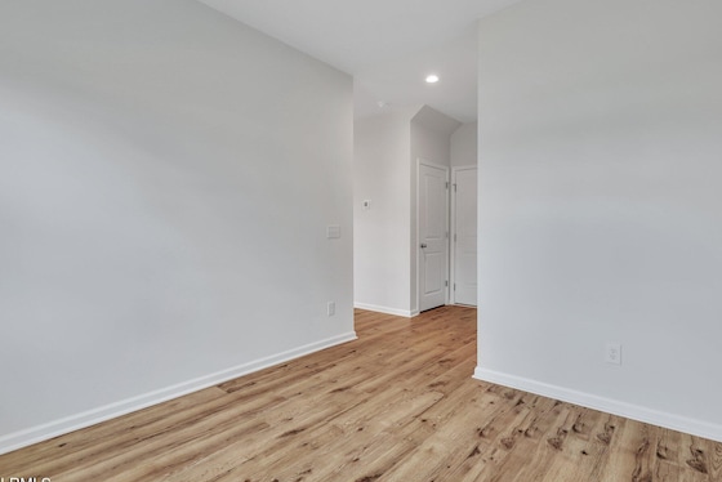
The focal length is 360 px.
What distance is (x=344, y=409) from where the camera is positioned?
7.63 ft

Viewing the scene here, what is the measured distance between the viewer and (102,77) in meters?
2.13

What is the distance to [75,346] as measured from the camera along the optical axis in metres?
2.08

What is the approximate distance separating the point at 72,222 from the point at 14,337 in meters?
0.64

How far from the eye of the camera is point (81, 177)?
2.07 m

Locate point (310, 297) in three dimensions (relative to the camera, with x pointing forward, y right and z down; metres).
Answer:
(3.40, -0.47, 0.52)

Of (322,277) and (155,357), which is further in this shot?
(322,277)

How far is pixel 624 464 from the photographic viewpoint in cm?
178

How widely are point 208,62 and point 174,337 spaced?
6.42 ft

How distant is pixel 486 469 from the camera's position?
5.71 feet

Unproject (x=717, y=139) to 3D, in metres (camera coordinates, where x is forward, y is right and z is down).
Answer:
(1.95, 1.92, -0.55)

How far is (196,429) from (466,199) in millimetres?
4514

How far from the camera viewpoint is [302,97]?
3.27m

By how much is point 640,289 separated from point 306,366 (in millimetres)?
2416

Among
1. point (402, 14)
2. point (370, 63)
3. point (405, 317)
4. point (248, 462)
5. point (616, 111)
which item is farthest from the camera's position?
point (405, 317)

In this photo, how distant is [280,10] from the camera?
2656mm

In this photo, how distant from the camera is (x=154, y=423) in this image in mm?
2173

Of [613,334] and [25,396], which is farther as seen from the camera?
[613,334]

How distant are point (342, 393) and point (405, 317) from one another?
7.56ft

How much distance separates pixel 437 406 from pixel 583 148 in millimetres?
1908

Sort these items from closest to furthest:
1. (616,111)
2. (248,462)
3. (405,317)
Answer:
(248,462) → (616,111) → (405,317)

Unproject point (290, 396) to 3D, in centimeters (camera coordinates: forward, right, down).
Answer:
(251, -48, 106)

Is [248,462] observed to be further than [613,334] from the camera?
No
